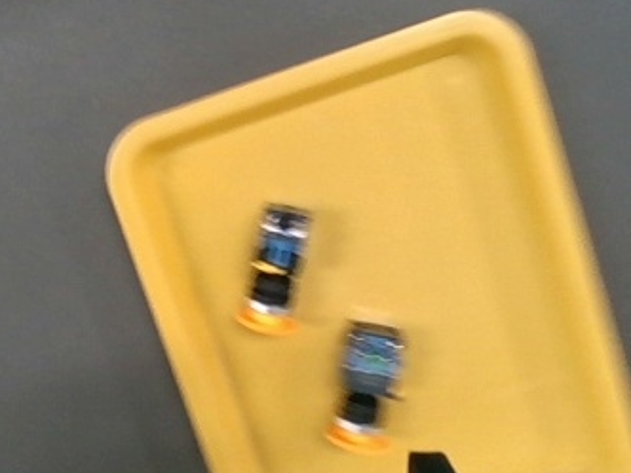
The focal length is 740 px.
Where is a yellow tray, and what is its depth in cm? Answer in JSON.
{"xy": [417, 145], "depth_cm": 47.0}
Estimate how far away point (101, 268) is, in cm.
50.9
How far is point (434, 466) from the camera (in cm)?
13.9
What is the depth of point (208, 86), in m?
0.481
